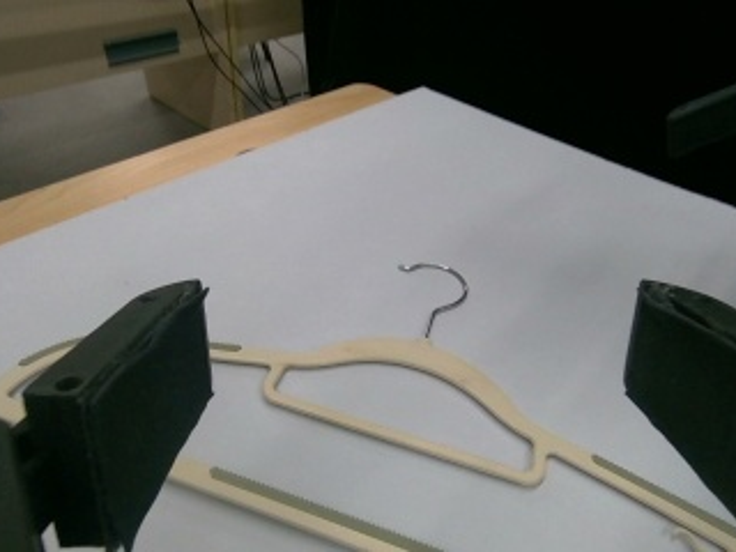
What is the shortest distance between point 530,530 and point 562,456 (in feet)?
0.141

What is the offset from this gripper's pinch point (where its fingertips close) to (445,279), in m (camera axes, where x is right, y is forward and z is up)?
(0.046, 0.248, 0.004)

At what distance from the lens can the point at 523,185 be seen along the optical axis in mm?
472

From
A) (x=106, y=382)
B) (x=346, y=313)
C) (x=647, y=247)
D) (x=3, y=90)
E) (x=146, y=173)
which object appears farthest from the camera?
(x=3, y=90)

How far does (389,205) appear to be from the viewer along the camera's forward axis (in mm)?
428

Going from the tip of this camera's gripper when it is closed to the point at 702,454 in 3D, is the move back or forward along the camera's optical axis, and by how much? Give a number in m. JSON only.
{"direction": "back", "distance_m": 0.035}

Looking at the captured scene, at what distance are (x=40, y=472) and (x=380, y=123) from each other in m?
0.530

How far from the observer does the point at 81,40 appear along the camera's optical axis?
1.235 metres

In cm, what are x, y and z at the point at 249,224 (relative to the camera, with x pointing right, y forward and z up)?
(-9.3, 39.1, 4.1)

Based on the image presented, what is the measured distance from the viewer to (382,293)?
13.55 inches

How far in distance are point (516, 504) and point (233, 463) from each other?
13.8 centimetres

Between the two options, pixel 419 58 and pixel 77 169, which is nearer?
pixel 419 58

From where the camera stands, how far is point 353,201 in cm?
42.7

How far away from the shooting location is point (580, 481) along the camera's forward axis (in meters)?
0.249

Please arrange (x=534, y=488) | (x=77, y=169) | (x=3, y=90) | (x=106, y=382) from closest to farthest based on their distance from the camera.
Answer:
(x=106, y=382) → (x=534, y=488) → (x=3, y=90) → (x=77, y=169)

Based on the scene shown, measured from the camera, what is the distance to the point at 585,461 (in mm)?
253

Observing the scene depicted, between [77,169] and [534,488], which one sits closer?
[534,488]

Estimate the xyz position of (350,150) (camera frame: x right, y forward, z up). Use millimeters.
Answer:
(-17, 495, 125)

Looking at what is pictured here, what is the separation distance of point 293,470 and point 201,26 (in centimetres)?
150.3

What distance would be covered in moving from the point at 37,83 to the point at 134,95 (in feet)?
2.584

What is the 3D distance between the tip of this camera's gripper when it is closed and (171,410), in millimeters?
55

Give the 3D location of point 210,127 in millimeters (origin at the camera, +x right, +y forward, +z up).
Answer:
(-565, 1774, 532)

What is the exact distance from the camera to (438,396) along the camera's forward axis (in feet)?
0.926

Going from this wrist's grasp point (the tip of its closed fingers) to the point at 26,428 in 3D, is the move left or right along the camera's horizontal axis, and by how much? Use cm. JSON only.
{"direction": "left", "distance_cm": 5.3}

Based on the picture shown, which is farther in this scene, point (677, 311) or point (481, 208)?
point (481, 208)

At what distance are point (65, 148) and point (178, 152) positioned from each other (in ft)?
4.587

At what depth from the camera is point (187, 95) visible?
1782mm
